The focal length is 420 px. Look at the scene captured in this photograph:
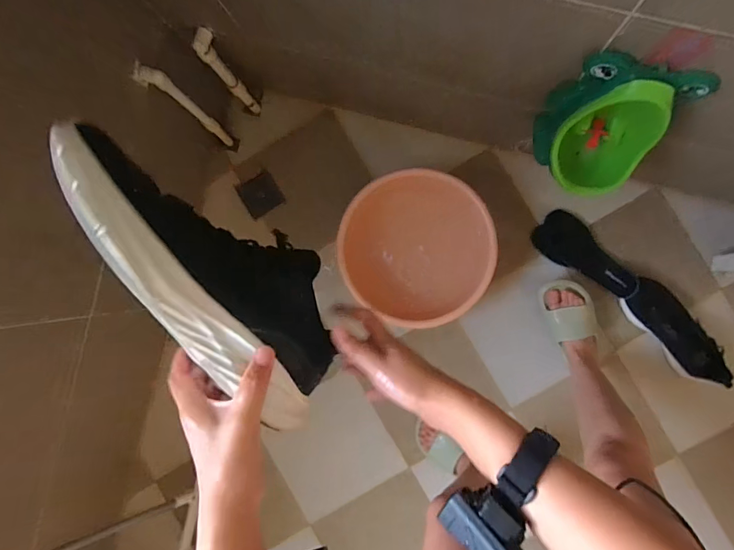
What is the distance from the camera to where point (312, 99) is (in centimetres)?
108.8

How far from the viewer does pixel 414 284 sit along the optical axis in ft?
3.27

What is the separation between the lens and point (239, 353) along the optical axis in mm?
341

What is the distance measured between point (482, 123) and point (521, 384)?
0.64 m

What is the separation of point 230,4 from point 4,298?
2.359ft

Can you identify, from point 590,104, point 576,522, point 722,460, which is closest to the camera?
point 576,522

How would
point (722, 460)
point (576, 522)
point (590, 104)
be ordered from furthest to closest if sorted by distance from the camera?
point (722, 460)
point (590, 104)
point (576, 522)

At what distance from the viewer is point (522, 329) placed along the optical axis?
1010mm

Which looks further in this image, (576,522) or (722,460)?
(722,460)

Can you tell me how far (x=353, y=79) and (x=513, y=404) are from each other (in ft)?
2.92

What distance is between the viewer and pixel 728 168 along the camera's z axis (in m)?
0.84

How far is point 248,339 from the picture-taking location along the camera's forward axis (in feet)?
1.12

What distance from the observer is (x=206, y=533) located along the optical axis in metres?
0.30

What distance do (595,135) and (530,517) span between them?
64.8cm

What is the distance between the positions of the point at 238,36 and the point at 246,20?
4.4 cm

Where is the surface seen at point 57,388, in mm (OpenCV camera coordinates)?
(-578, 215, 856)

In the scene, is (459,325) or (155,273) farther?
(459,325)

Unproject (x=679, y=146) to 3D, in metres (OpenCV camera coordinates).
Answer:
(0.759, -0.312, 0.939)

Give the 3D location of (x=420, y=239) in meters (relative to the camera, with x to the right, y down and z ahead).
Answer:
(0.130, -0.083, 0.967)

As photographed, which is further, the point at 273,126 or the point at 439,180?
the point at 273,126

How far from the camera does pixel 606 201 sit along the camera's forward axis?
37.34 inches

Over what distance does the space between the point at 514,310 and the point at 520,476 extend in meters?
0.78

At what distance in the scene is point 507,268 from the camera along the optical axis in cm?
103.1
